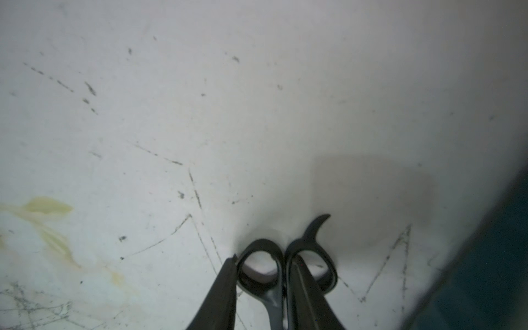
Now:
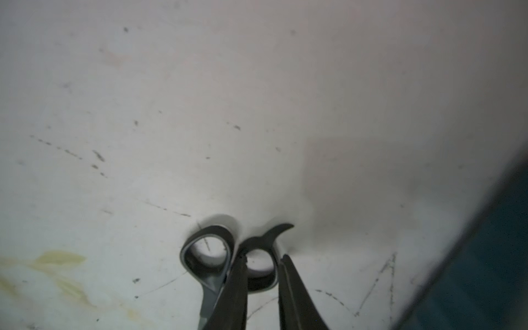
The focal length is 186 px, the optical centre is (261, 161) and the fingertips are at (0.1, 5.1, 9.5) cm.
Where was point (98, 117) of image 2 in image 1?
[91, 43]
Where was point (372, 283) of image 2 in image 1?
[382, 262]
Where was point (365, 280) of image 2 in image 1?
[373, 256]
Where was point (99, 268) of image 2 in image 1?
[85, 221]
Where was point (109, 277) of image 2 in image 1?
[94, 232]
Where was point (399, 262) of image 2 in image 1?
[414, 238]
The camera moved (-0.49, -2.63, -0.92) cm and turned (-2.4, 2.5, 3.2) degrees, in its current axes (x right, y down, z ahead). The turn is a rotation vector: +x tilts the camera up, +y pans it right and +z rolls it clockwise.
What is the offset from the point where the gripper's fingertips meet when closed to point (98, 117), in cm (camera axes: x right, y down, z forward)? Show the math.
Match in image 1: (91, 43)
Lens distortion: small
With the camera's turn undone = (91, 43) rotated by (2.4, -2.5, -3.2) degrees = (63, 37)
Shift in y = 37 - 117 = -80 px
Pixels from centre = 37 - 161 = -124 px
Depth = (focal length × move down - pixels from centre × move ahead) / shift = (186 × (-2.63) - (-124) × (-0.92)) / (-80) = (-489.18 - 114.08) / (-80) = -603.26 / (-80) = 7.5 cm
Right of the camera = (x - centre x) × depth / focal length = (98 - 261) × 7.5 / 186 = -6.6 cm
Down from the camera = (y - centre y) × depth / focal length = (117 - 161) × 7.5 / 186 = -1.8 cm
Offset = (right, down, depth) - fingertips = (-6.6, -1.8, 7.5) - (0.1, 5.1, 9.5) = (-6.7, -6.9, -2.0) cm
If I closed now, would that point be between the fingertips? no
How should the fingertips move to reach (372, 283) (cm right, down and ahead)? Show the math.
Match in image 1: (382, 262)
Lens distortion: small
With the camera's turn undone = (382, 262) rotated by (2.4, -2.5, -3.2) degrees = (373, 243)
Shift in y = 243 - 283 = -40 px
Pixels from centre = 243 - 161 = 82 px
Depth = (focal length × move down - pixels from centre × move ahead) / shift = (186 × (-2.63) - 82 × (-0.92)) / (-40) = (-489.18 - (-75.44)) / (-40) = -413.74 / (-40) = 10.3 cm
Right of the camera ≈ 6.2 cm
Down from the camera ≈ 6.3 cm
Offset = (right, down, depth) - fingertips = (6.2, 6.3, 10.3) - (0.1, 5.1, 9.5) = (6.1, 1.2, 0.8) cm
If I closed now, would that point be between the fingertips? no
